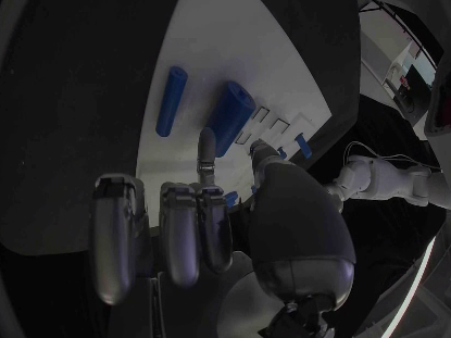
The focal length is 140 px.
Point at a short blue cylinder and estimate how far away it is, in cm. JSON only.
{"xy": [176, 80], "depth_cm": 9.2}
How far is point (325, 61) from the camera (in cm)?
15.8
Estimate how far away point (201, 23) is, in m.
0.08
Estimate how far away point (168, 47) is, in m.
0.08
